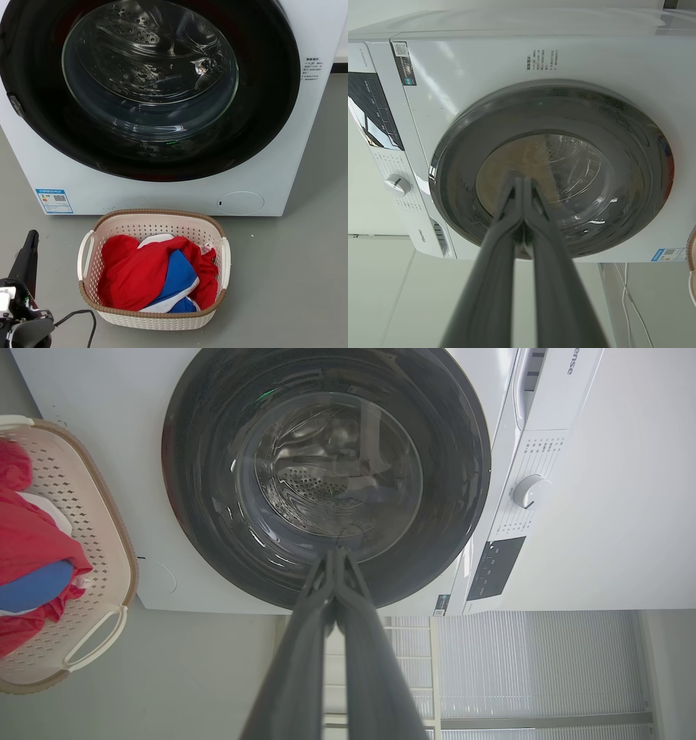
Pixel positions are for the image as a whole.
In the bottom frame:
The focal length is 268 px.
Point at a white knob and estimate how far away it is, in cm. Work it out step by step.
Location: (530, 492)
Opposite edges: (522, 507), (539, 475)
Span in the image = sqrt((539 - 522)**2 + (507 - 475)**2) = 36 px
Real span ~ 5.8 cm
Depth = focal length * real span / span in the image = 268 * 5.8 / 36 = 43.2 cm
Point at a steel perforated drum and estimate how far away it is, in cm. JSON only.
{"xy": [318, 490], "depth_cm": 49.4}
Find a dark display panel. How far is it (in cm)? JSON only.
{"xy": [494, 569], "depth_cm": 54.2}
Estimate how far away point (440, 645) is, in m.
2.01
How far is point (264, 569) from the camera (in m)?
0.50
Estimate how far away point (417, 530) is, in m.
0.46
